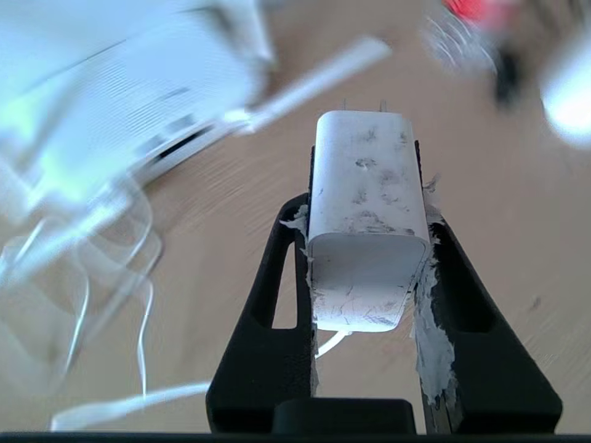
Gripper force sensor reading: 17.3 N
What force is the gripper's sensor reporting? The gripper's force sensor reports 17.3 N.
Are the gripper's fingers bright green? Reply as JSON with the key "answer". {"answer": "no"}
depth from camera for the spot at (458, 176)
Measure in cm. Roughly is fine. 37 cm
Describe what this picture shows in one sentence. A black two-fingered gripper holds a scuffed white block-shaped plug above a light brown surface, with blurry white objects and thin white cables in the background.
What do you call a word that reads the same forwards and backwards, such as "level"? A palindrome
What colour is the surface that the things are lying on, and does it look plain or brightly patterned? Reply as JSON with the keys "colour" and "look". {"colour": "light brown", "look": "plain"}
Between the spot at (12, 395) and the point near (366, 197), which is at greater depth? the spot at (12, 395)
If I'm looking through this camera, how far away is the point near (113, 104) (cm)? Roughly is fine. 38 cm
